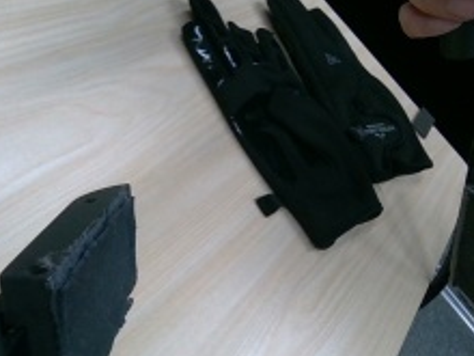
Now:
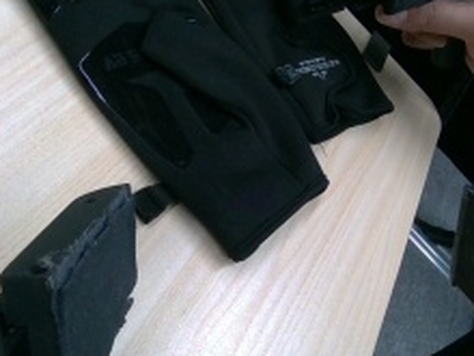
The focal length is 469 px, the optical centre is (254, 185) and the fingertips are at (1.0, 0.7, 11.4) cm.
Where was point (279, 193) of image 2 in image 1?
[350, 209]
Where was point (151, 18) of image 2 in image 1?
[273, 90]
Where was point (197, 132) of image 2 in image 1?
[298, 165]
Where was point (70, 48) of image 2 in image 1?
[225, 106]
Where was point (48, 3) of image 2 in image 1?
[216, 78]
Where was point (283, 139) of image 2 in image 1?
[352, 174]
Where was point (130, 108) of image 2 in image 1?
[259, 145]
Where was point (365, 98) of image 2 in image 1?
[411, 155]
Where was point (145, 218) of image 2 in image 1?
[266, 214]
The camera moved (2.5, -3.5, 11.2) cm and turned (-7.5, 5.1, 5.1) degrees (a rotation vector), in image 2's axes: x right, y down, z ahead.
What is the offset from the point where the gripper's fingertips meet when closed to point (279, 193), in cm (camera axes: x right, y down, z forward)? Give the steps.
In image 1: (350, 209)
Lens distortion: small
Corrected for the turn = (350, 209) rotated by (7.5, -5.1, -5.1) degrees = (306, 141)
Disparity in y = 141 − 193 = -52 px
Pixels from centre = 141 − 185 = -44 px
Depth = (focal length × move down − pixels from centre × move ahead) ÷ disparity = (469 × (-3.5) − (-44) × 11.2) ÷ (-52) = (-1641.5 − (-492.8)) ÷ (-52) = -1148.7 ÷ (-52) = 22.1 cm
Right of the camera = (x − centre x) × depth ÷ focal length = (279 − 254) × 22.1 ÷ 469 = 1.2 cm
Down from the camera = (y − centre y) × depth ÷ focal length = (193 − 185) × 22.1 ÷ 469 = 0.4 cm
From the fingertips = (right, down, depth) − fingertips = (1.2, 0.4, 22.1) − (1.0, 0.7, 11.4) = (0.2, -0.3, 10.7) cm
Would the fingertips close on that exact spot? no
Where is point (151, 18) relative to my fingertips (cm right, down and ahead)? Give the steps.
In image 1: (273, 90)
Lens distortion: small
Corrected for the turn = (273, 90) rotated by (7.5, -5.1, -5.1) degrees = (219, 24)
Disparity in x = 219 − 151 = 68 px
Pixels from centre = 219 − 254 = -35 px
Depth = (focal length × move right − pixels from centre × move ahead) ÷ disparity = (469 × 2.5 − (-35) × 11.2) ÷ 68 = (1172.5 − (-392)) ÷ 68 = 1564.5 ÷ 68 = 23.0 cm
Right of the camera = (x − centre x) × depth ÷ focal length = (151 − 254) × 23.0 ÷ 469 = -5.1 cm
Down from the camera = (y − centre y) × depth ÷ focal length = (18 − 185) × 23.0 ÷ 469 = -8.2 cm
From the fingertips = (right, down, depth) − fingertips = (-5.1, -8.2, 23.0) − (1.0, 0.7, 11.4) = (-6.1, -8.9, 11.6) cm
Would the fingertips close on that exact spot? no
